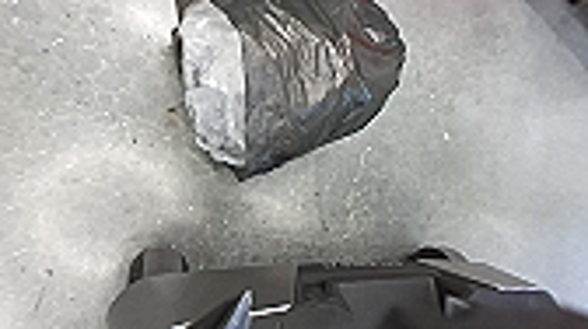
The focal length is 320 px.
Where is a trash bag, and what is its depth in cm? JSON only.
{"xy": [299, 78], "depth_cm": 40.7}
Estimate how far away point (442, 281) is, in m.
0.489
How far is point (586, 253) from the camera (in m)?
1.176
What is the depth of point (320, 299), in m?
0.364
